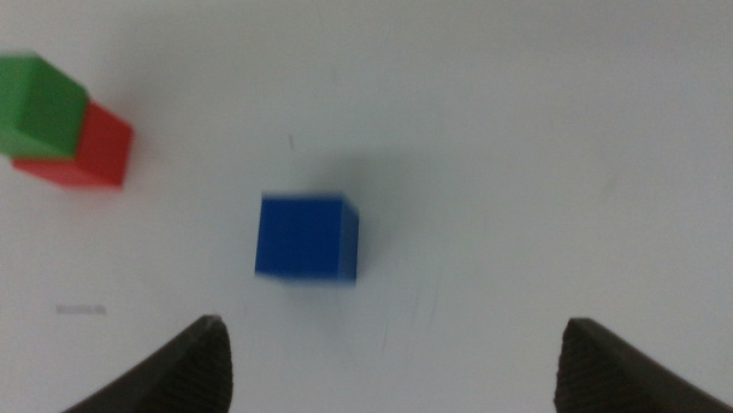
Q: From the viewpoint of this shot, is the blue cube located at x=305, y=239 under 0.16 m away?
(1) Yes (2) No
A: 2
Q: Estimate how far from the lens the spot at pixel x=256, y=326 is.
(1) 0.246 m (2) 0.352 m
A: 2
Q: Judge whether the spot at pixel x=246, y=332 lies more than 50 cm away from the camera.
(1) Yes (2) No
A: 2
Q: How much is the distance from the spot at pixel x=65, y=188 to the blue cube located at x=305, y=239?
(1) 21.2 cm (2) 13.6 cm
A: 1
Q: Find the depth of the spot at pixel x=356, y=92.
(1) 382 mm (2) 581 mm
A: 1
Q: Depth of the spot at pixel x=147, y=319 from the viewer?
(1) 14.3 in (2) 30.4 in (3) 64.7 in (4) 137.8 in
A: 1
